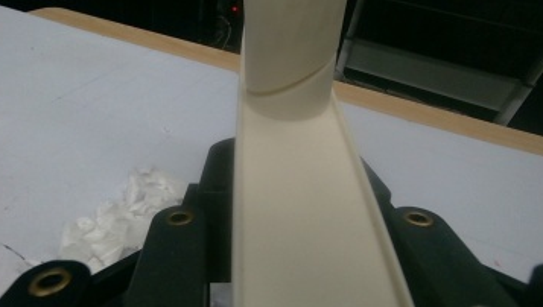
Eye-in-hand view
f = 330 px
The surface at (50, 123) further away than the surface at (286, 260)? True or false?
true
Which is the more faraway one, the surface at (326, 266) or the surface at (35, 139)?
My answer is the surface at (35, 139).
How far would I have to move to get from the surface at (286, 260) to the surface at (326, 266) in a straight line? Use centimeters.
Just about 0.8 cm.
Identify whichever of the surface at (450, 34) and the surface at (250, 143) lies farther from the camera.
Probably the surface at (450, 34).
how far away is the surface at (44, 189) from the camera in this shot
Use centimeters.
20.9 cm or so.
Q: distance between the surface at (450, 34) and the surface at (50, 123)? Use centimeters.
I get 150.0 cm.
